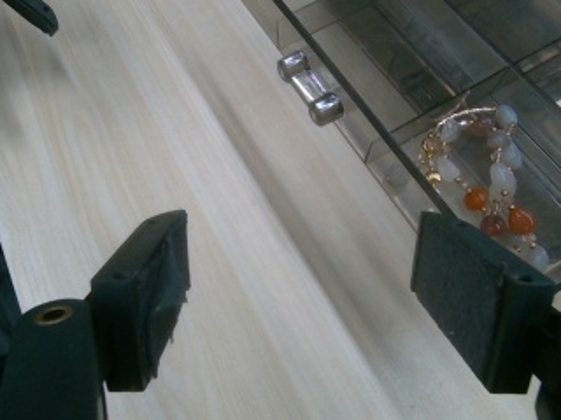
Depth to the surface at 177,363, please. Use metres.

approx. 0.188 metres

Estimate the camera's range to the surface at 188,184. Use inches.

approx. 8.9 inches

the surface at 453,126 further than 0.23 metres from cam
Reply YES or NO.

NO

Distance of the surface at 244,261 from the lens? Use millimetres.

approx. 209 millimetres

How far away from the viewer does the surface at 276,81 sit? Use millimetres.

approx. 257 millimetres

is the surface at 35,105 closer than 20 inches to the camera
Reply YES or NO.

YES

